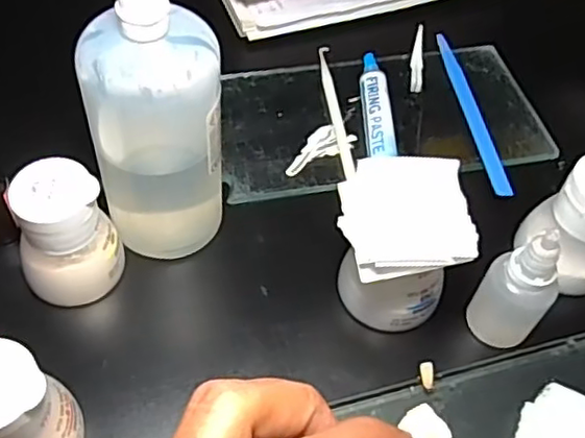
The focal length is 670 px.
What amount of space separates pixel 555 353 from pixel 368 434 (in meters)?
0.181

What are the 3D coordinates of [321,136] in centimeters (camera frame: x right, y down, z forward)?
(1.7, -4.9, 40.2)

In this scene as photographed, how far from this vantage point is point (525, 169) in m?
0.396

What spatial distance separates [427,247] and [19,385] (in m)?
0.171

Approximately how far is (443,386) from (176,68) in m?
0.185

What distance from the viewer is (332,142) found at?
398mm

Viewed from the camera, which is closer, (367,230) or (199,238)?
(367,230)

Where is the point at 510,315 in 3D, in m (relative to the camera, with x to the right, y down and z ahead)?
(0.099, 0.044, 0.311)

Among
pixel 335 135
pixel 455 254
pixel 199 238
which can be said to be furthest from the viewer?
pixel 335 135

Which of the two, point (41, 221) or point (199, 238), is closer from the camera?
point (41, 221)

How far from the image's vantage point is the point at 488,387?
0.309m

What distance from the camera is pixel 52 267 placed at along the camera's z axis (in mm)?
306

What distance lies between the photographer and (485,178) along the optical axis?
1.286 feet

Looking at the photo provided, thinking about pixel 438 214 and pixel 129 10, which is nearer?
pixel 129 10

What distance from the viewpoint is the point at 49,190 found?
29.1 cm

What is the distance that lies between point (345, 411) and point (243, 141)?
0.172 metres

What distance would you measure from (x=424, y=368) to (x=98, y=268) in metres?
0.161

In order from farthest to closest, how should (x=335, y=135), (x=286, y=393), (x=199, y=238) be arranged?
(x=335, y=135) > (x=199, y=238) > (x=286, y=393)

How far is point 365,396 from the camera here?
30.7 cm

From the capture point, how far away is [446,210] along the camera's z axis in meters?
0.296

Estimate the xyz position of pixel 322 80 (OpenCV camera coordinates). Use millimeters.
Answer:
(18, -87, 428)

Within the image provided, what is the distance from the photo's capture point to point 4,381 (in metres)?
0.238
